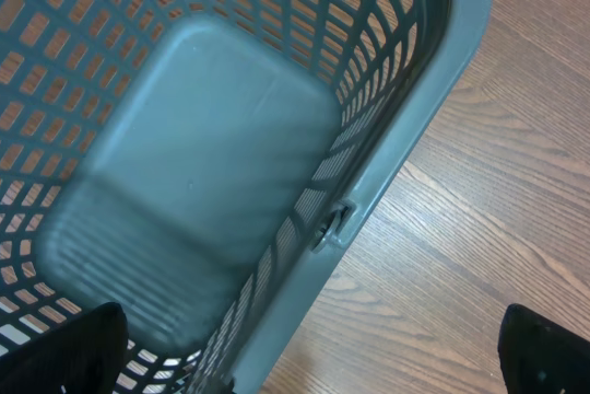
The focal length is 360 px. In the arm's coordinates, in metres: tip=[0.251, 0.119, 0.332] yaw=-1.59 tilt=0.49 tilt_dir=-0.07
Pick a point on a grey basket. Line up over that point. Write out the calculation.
Grey basket: at (252, 104)
Going straight down, the gripper lands at: (303, 276)
Error right in the image ≈ -0.057 m
Error up in the image ≈ 0.154 m
Image right, in the arm's axes = (cos(yaw), sin(yaw)) = (cos(-1.59), sin(-1.59)) = (-0.019, -1.000)
Image up, in the arm's axes = (-sin(yaw), cos(yaw)) = (1.000, -0.019)
Move = error right × image right + error up × image up = -0.057 × (-0.019, -1.000) + 0.154 × (1.000, -0.019) = (0.155, 0.054) m
Target = tip + move = (0.251, 0.119) + (0.155, 0.054) = (0.406, 0.173) m
Length of the move = √(0.155² + 0.054²) = 0.164 m
Lined up to begin with (within 0.02 m)? 0.164 ≥ 0.02, so no
